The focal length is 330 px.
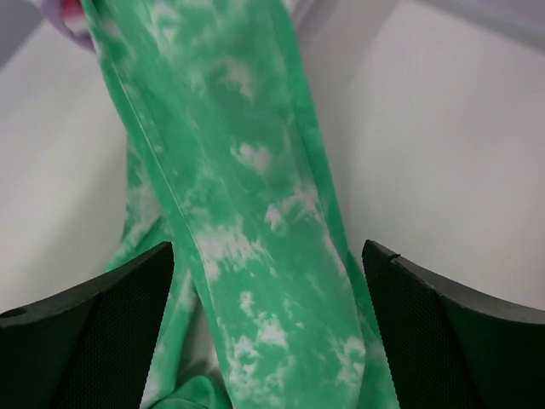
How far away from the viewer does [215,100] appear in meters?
0.242

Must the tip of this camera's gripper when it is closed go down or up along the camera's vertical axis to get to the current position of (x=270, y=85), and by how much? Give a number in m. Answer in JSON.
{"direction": "up", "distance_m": 0.113}

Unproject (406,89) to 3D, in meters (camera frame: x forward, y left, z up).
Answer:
(0.374, -0.153, 0.130)

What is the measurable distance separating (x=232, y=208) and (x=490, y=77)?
12.56 inches

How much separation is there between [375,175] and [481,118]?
12.8 centimetres

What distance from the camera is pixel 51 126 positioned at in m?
0.449

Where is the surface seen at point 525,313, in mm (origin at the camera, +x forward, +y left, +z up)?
(72, -56, -24)

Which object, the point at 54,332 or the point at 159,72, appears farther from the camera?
the point at 159,72

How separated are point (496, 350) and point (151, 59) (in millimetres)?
264

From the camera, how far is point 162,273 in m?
0.135

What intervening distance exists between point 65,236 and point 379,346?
0.374 metres

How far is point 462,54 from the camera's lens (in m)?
0.373

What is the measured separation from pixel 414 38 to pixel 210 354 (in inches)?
16.54

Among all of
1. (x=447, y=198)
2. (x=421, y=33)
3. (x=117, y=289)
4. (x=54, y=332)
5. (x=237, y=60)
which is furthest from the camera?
(x=421, y=33)

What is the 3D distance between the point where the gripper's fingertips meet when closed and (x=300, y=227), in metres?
0.122

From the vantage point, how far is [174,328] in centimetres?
32.1

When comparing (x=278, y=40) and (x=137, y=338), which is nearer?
(x=137, y=338)

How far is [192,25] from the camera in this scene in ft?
0.760

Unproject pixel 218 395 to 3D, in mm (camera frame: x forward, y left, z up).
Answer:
(308, 49, -178)

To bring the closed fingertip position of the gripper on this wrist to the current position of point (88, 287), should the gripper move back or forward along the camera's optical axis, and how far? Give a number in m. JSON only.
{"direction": "back", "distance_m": 0.053}

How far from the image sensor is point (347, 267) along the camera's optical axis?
33.0 cm

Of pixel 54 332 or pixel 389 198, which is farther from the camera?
pixel 389 198

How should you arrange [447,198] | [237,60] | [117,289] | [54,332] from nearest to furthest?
[54,332] → [117,289] → [237,60] → [447,198]

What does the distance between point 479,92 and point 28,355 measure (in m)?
0.430

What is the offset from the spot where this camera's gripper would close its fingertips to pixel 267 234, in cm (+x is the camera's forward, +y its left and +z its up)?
(12.0, 0.1, -0.3)

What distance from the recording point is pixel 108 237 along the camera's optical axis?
0.393 meters

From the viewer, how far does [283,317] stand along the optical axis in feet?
0.925
